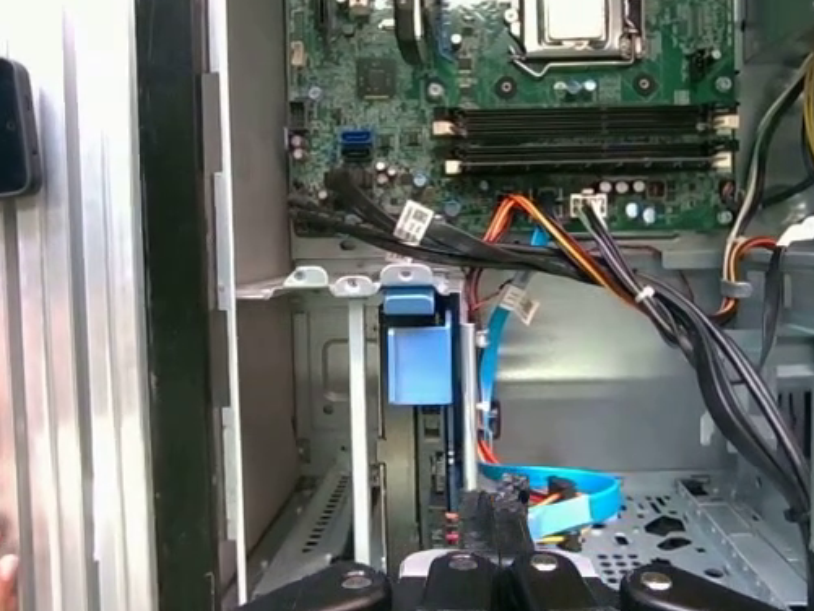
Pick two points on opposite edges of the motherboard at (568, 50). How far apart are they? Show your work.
Actual size ~ 24.1 cm
Endpoints: (290, 50), (733, 50)
Apparent size = 733 - 290 = 443 px
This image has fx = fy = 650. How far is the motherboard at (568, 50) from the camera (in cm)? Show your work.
Distance from the camera = focal length * actual size / apparent size = 650 * 24.1 / 443 = 35.4 cm
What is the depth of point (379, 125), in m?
0.35
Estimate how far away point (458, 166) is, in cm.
33.4
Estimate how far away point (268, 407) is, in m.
0.32
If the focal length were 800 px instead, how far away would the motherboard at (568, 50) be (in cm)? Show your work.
Distance from the camera = focal length * actual size / apparent size = 800 * 24.1 / 443 = 43.5 cm
